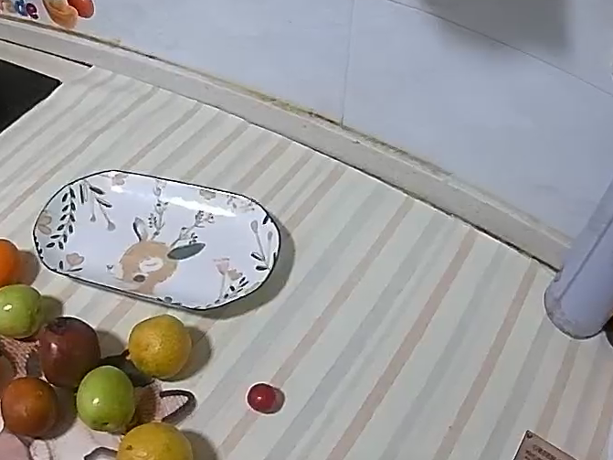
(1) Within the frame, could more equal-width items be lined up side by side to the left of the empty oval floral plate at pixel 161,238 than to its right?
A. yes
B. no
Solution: B. no
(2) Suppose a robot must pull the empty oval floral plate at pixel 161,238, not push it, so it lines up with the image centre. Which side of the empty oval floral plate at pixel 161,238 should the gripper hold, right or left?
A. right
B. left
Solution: A. right
